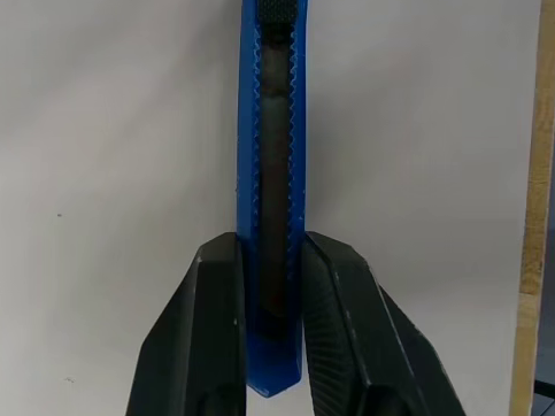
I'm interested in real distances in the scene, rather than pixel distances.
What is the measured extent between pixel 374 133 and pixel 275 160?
0.029 meters

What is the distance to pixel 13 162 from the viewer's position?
0.362 ft

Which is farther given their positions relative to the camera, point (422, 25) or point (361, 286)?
point (422, 25)

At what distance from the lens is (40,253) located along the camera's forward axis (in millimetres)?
107

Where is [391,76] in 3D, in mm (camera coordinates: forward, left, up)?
(109, -27, 31)

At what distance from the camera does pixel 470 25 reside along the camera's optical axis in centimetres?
10.9

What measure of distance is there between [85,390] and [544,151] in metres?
0.122

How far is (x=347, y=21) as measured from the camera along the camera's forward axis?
110mm

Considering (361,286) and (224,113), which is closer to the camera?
(361,286)

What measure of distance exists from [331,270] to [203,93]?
0.055m

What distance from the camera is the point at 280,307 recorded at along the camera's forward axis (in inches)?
3.61

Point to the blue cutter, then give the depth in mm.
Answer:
(274, 114), 95 mm

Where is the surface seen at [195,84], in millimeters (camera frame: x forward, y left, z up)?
(107, 19, 29)

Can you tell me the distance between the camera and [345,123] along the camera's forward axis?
0.358 ft

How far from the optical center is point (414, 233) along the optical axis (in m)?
0.109

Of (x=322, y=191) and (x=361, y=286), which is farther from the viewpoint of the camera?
(x=322, y=191)

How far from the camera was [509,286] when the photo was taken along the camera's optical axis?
110mm
